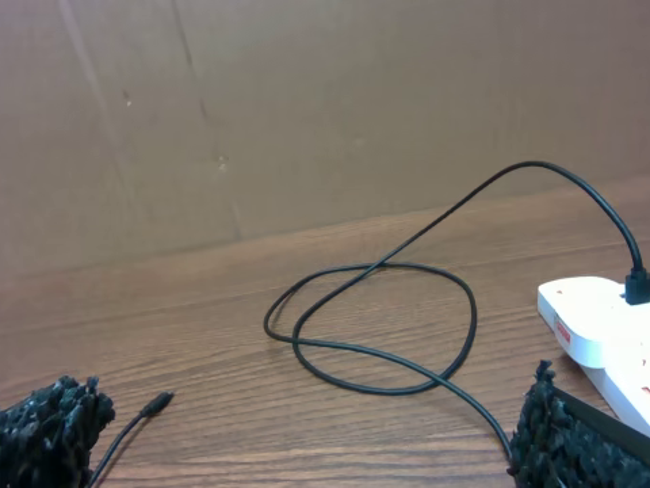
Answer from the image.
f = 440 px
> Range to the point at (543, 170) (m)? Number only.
0.604
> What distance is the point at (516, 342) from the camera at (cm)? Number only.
35.9
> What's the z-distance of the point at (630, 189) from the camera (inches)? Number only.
22.1
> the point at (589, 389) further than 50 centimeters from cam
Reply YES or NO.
NO
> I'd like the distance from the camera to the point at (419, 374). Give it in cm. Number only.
34.7
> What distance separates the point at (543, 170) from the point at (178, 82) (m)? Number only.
0.503
